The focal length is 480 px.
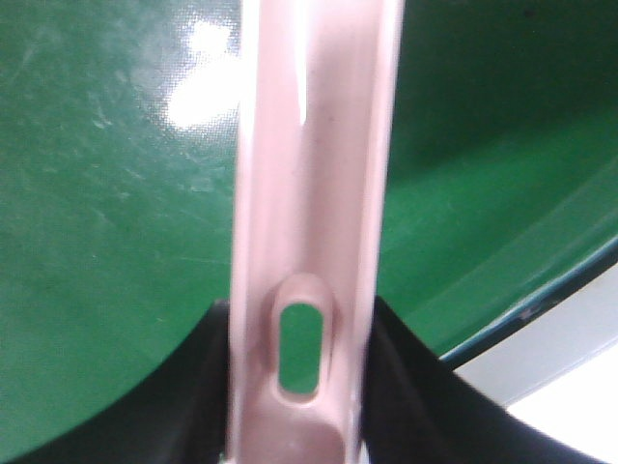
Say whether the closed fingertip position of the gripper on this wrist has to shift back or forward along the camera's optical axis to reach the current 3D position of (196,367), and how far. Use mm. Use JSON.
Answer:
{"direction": "back", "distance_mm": 37}

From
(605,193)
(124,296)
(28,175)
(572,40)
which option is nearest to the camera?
(572,40)

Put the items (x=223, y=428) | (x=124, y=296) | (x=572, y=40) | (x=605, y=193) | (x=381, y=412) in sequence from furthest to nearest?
(x=124, y=296) → (x=605, y=193) → (x=572, y=40) → (x=223, y=428) → (x=381, y=412)

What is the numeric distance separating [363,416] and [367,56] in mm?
81

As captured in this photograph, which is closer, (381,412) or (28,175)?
(381,412)

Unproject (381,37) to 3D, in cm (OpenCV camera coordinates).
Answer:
(2.0, -4.0, 11.0)

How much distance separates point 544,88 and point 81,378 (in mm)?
274

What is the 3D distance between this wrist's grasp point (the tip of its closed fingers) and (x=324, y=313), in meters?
0.014

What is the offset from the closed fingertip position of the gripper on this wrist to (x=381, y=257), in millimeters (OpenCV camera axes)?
(38, -10, 89)

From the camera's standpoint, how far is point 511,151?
7.04 inches

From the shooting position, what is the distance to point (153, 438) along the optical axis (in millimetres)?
65

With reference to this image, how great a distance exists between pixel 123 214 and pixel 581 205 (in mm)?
191

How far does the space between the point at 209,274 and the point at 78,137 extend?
0.082m

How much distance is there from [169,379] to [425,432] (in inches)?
1.63

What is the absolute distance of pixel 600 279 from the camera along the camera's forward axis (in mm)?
189

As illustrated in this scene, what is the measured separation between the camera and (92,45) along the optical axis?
178 millimetres

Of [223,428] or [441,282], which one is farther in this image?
[441,282]

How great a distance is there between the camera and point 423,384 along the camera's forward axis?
0.078 meters

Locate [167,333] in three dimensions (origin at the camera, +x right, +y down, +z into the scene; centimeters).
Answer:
(-6.7, 6.3, 25.0)

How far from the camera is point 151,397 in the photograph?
75mm

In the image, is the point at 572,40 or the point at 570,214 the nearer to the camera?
the point at 572,40

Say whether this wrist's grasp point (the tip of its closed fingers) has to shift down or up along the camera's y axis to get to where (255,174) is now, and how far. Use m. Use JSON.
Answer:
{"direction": "up", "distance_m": 0.039}

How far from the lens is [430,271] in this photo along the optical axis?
0.210 metres

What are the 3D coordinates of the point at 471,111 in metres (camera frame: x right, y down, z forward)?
(0.064, -0.037, 0.174)

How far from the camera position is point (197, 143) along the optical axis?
193 millimetres

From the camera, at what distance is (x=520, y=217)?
19.2cm

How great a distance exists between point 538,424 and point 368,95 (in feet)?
0.549
